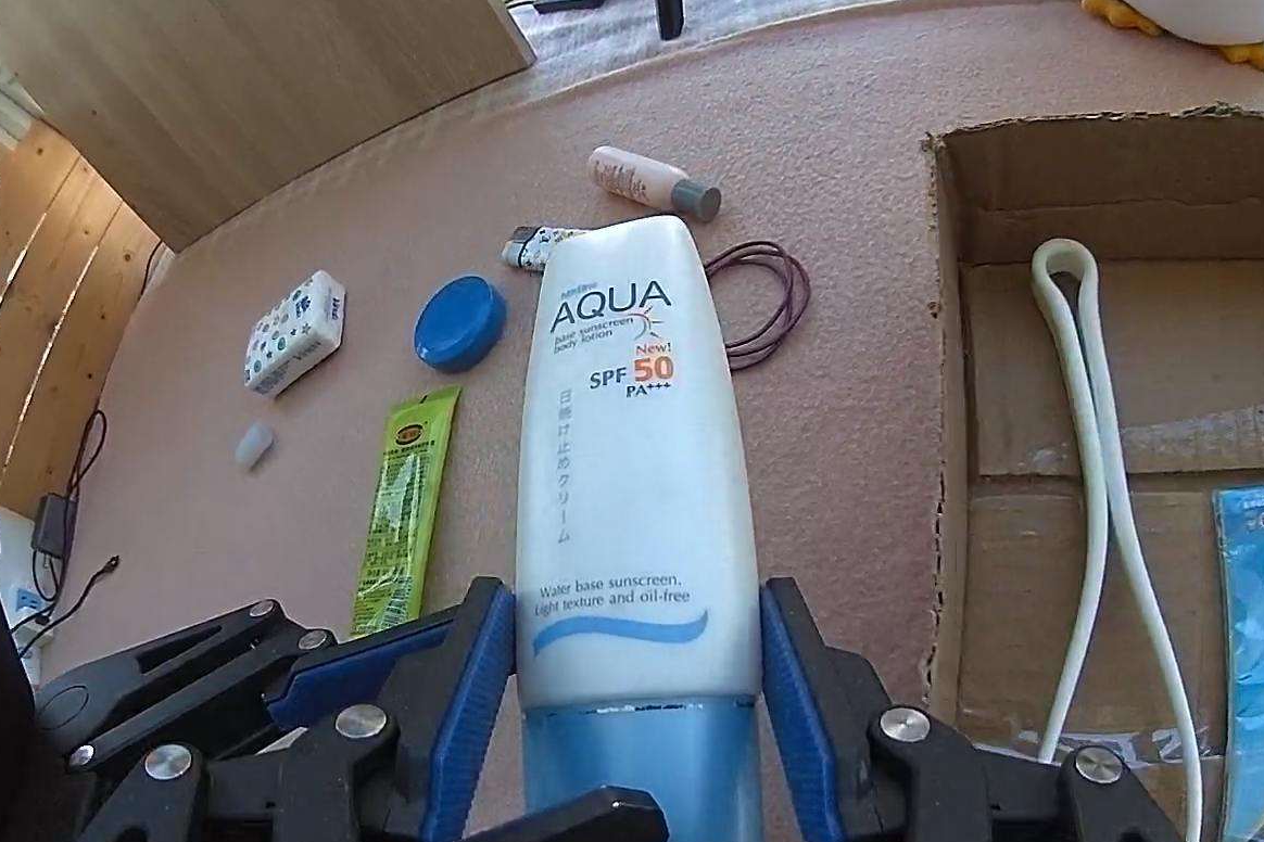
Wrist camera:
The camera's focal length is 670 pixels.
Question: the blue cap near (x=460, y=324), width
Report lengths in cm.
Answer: Roughly 5 cm.

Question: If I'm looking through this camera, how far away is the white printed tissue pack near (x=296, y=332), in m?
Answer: It's about 0.36 m away.

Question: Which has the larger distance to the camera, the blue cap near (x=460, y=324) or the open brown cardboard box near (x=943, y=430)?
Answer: the blue cap

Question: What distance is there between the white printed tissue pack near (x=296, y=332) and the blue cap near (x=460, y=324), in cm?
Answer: 13 cm or so.

